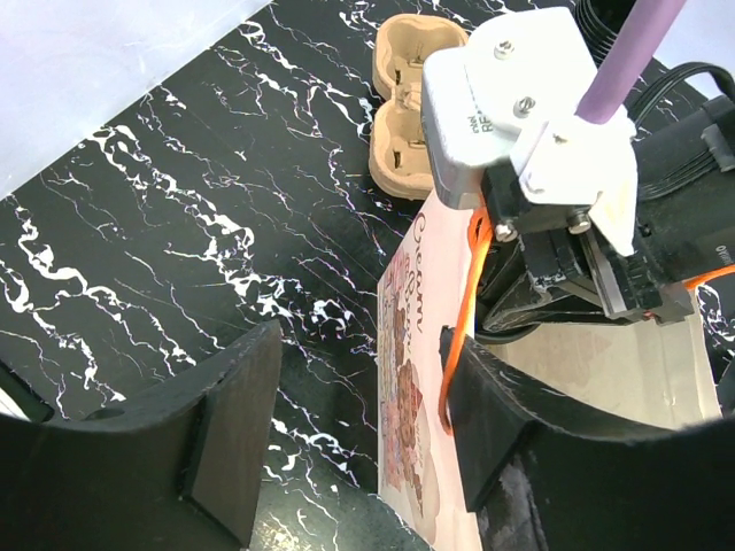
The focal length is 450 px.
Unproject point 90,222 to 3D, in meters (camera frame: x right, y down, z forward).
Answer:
(-0.289, -0.060, 0.460)

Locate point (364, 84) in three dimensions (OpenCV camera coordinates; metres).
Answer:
(-0.006, -0.239, 0.546)

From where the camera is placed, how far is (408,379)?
30.6 centimetres

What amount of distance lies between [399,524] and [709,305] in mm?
437

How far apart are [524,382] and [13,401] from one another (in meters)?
0.467

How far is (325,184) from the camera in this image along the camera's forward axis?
0.504 metres

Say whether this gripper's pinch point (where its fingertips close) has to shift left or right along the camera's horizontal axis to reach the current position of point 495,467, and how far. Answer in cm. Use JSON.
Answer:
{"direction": "right", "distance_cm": 2.7}

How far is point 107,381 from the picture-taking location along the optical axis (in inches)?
16.60

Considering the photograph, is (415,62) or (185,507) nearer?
(185,507)

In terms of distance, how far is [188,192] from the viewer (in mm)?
481

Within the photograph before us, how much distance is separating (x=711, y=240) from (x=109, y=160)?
1.736 ft

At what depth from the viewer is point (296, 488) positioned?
418mm

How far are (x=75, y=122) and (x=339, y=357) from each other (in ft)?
1.203

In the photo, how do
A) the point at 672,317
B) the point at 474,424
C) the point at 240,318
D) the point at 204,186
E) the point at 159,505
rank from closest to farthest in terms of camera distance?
1. the point at 159,505
2. the point at 474,424
3. the point at 672,317
4. the point at 240,318
5. the point at 204,186

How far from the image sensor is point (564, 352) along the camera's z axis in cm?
32.1

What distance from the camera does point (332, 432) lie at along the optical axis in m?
0.435

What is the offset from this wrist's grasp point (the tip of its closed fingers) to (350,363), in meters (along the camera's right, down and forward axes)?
(-0.017, 0.065, 0.306)

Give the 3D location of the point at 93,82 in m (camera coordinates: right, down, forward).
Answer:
(-0.276, -0.198, 0.444)

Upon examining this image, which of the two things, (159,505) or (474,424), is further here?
(474,424)

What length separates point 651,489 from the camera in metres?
0.047

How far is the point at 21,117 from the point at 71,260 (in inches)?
5.40

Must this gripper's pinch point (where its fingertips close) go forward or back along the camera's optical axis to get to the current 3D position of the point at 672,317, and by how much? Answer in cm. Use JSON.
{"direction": "forward", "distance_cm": 2.9}

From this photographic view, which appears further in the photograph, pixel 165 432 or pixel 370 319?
pixel 370 319

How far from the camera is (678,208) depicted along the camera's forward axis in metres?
0.154

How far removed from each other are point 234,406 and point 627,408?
24.3cm

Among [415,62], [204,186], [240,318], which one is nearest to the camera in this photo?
[240,318]

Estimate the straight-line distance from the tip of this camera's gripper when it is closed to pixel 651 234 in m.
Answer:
0.110
